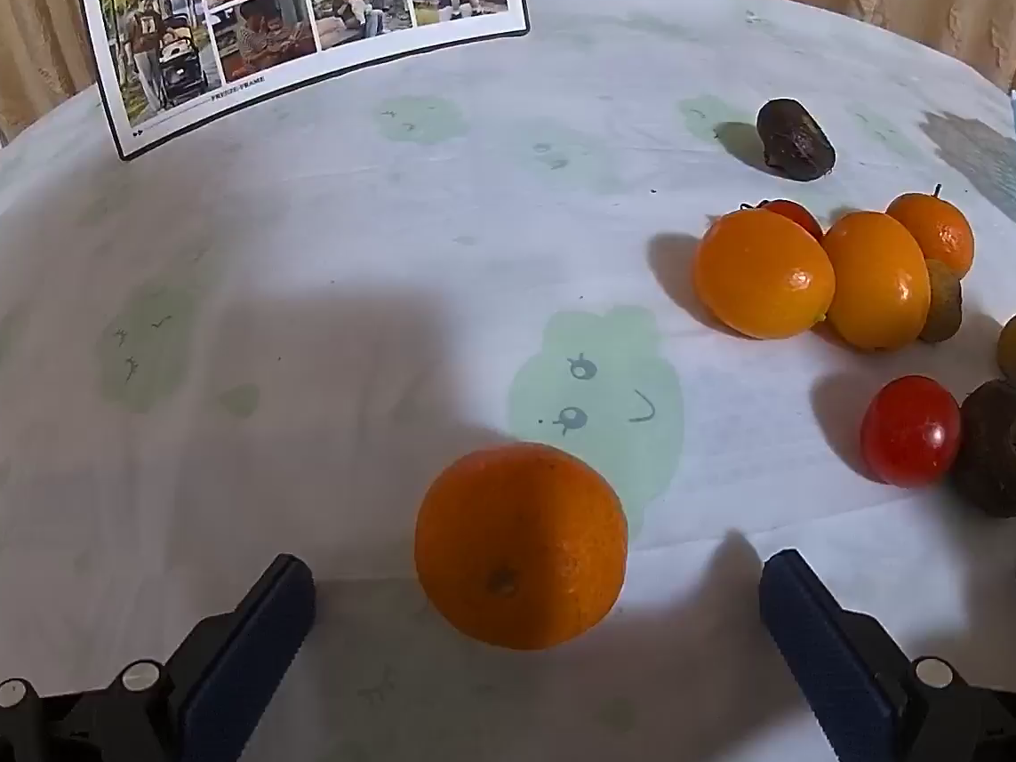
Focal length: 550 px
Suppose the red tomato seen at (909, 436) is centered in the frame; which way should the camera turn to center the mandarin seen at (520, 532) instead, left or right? left
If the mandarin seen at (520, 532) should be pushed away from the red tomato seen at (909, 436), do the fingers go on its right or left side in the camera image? right
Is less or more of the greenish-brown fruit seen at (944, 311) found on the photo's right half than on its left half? more
